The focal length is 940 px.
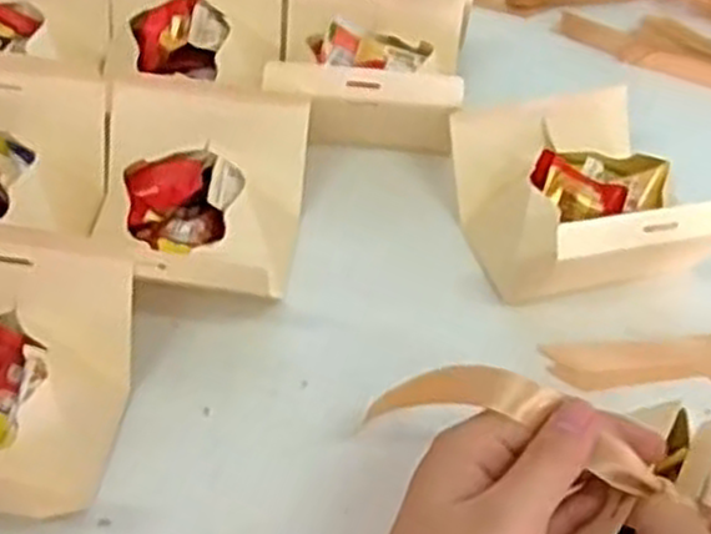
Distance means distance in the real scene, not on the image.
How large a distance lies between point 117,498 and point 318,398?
0.388ft

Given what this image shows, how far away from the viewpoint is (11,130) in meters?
0.59

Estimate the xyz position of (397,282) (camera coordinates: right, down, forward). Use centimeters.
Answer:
(2.5, 1.0, 57.4)

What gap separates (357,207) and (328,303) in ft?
0.26

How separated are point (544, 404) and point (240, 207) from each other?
0.23 meters

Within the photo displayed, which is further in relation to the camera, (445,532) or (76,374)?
(76,374)

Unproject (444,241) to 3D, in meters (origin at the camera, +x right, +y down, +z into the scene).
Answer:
(0.057, -0.016, 0.599)

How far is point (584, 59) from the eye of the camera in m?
0.74

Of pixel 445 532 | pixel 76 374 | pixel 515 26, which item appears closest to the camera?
pixel 445 532

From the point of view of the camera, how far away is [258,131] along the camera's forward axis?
59.9 centimetres

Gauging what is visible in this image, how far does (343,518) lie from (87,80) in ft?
1.04

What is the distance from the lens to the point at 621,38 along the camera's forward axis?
75.7cm

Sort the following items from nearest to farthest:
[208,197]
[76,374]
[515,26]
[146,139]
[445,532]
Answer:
[445,532], [76,374], [208,197], [146,139], [515,26]

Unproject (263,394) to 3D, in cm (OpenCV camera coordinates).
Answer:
(-5.1, 7.1, 52.1)

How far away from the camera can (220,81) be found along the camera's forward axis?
0.65 meters

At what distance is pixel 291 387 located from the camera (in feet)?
1.72

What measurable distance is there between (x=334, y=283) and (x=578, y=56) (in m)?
0.31

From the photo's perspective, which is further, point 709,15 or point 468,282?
point 709,15

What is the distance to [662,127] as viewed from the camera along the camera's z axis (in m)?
0.69

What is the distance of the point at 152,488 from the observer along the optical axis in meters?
0.48

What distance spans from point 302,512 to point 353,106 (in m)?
0.26

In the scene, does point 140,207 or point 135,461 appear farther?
point 140,207

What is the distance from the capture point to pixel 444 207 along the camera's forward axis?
0.61 metres
